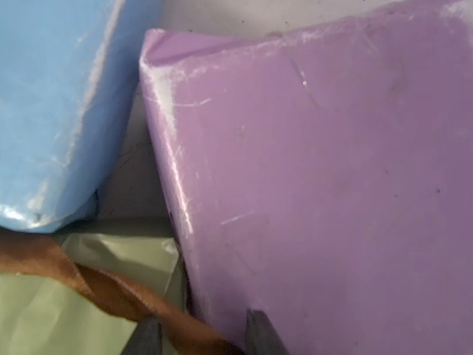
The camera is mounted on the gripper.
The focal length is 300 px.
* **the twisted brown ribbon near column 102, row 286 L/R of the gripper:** left
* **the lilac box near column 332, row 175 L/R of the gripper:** right
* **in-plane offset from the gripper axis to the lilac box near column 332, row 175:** right by 4 cm, then up by 4 cm
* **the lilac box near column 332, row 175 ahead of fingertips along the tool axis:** 3 cm
